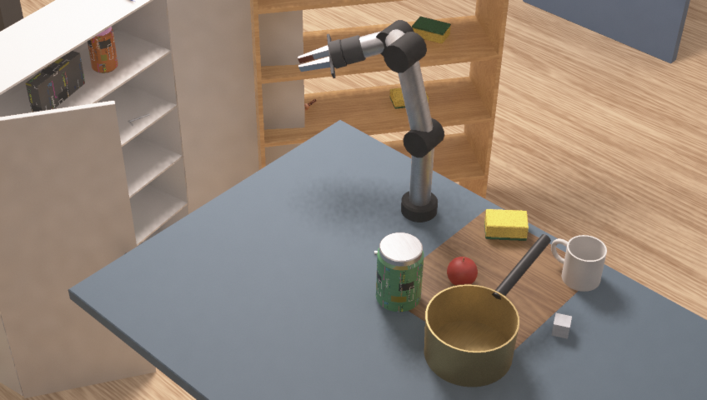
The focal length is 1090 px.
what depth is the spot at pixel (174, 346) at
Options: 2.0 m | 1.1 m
2.0 m
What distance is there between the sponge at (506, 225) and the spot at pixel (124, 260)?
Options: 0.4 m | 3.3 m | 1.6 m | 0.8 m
0.8 m
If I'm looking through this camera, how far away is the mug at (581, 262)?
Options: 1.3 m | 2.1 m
2.1 m
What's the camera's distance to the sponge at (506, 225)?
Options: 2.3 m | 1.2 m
2.3 m
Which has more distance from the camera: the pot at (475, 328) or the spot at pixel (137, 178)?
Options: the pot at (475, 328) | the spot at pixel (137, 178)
the spot at pixel (137, 178)
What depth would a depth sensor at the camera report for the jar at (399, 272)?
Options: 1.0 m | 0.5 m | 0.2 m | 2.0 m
2.0 m
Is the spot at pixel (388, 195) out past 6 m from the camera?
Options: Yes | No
No
